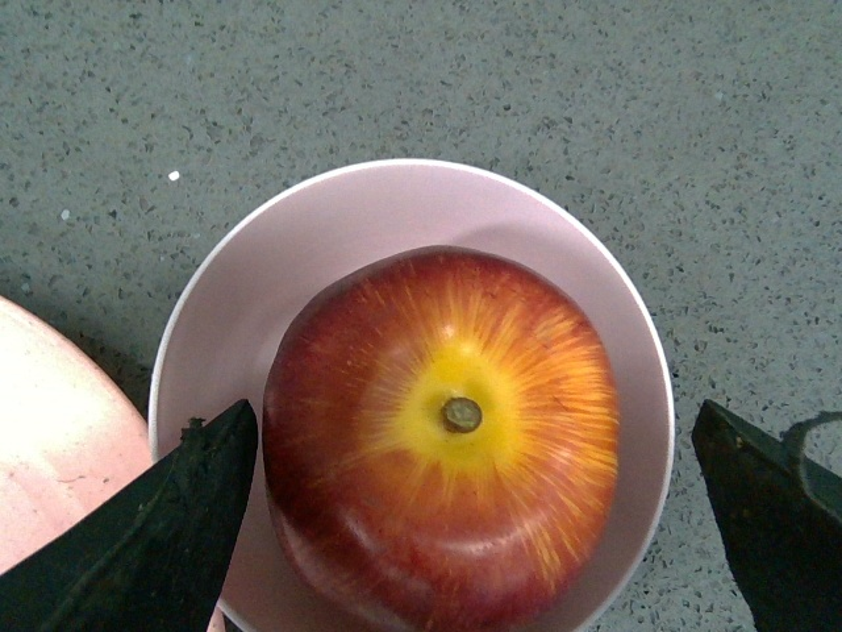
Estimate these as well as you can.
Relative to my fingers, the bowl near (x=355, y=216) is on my left.
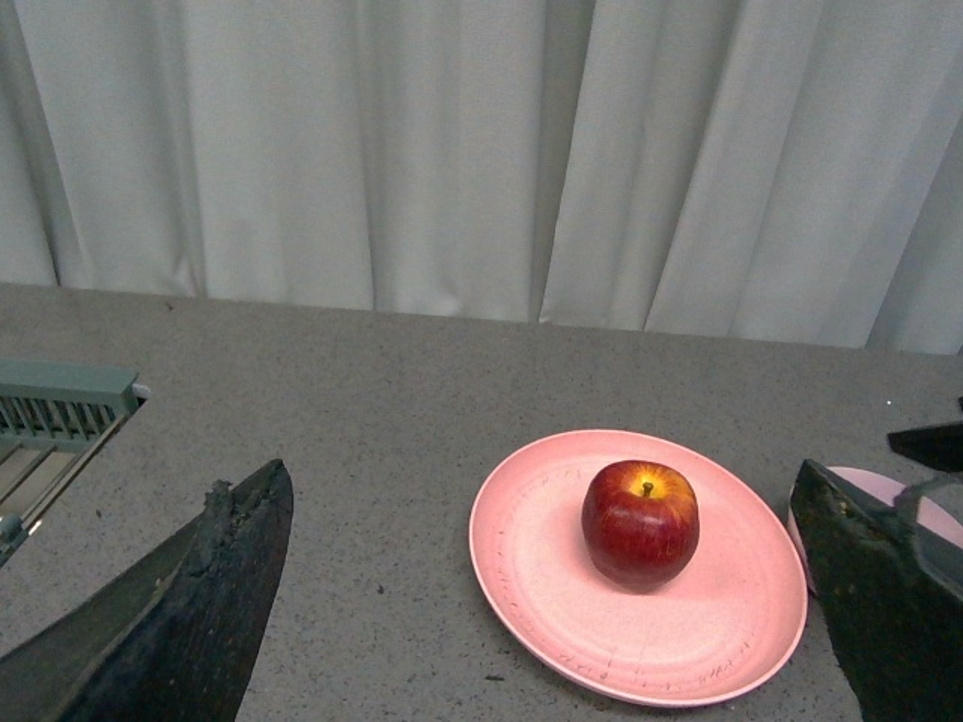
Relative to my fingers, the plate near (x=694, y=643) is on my right.
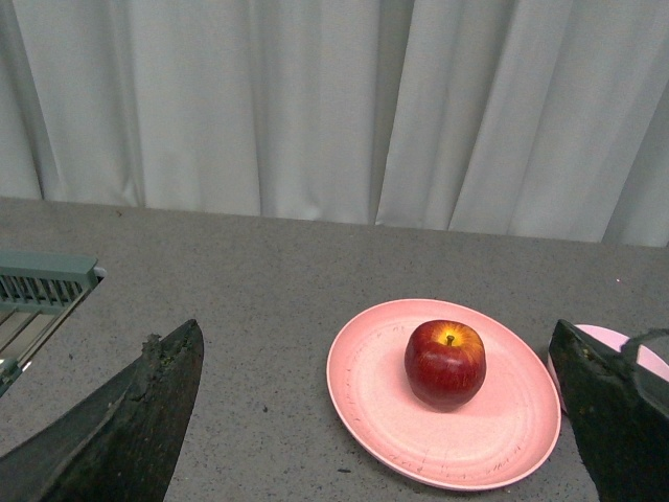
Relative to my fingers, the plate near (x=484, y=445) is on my right.
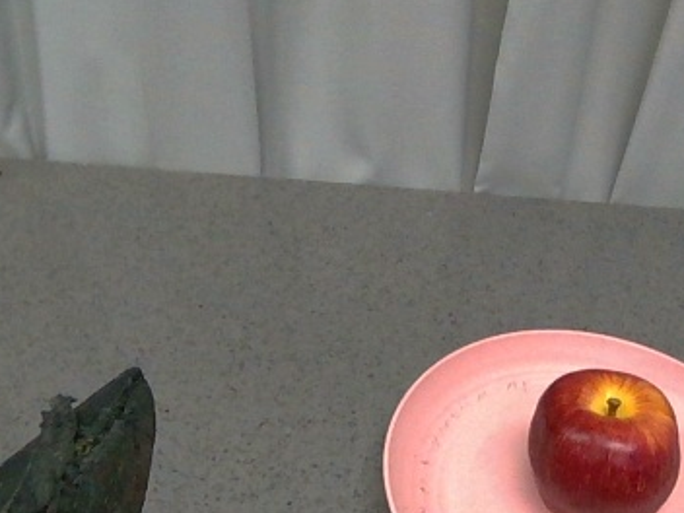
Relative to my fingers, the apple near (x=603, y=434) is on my right.
